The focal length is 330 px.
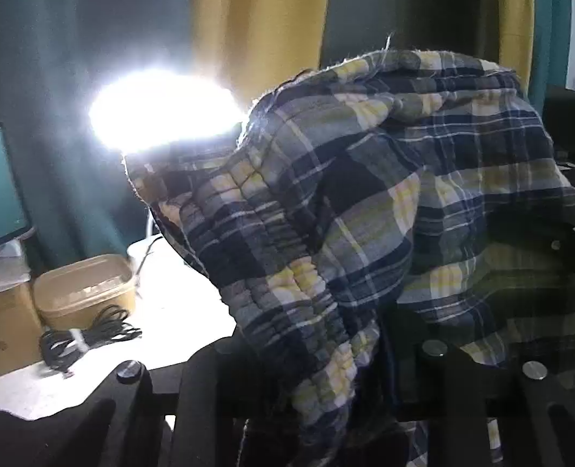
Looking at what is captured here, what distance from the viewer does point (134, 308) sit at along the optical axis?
40.2cm

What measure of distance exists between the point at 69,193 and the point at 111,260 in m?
0.118

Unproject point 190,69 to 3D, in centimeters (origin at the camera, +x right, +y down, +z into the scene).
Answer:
(-13.1, -20.6, 37.7)

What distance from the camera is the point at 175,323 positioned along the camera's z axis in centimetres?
38.6

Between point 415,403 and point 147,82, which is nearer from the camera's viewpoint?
point 415,403

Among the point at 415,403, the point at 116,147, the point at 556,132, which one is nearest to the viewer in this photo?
the point at 415,403

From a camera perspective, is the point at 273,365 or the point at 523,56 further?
the point at 523,56

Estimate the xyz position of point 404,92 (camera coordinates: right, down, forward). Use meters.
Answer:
(0.035, -0.043, 0.091)

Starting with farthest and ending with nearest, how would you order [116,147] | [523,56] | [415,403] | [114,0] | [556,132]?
1. [556,132]
2. [523,56]
3. [116,147]
4. [114,0]
5. [415,403]

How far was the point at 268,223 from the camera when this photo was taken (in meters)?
0.075

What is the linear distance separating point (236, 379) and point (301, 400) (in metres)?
0.016

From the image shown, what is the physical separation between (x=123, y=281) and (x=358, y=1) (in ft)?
2.339

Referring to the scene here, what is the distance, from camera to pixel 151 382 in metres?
0.074

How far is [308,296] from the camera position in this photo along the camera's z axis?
0.072 metres

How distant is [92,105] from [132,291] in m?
0.248

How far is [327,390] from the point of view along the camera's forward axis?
70 millimetres

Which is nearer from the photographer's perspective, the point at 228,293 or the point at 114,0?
the point at 228,293

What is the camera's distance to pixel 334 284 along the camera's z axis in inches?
3.05

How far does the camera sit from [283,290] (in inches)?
2.76

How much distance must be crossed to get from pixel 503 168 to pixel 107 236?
1.663 feet

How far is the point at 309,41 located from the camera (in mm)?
480

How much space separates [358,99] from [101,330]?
1.329 feet

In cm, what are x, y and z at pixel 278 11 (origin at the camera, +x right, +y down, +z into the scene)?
(-2.5, -34.1, 43.1)
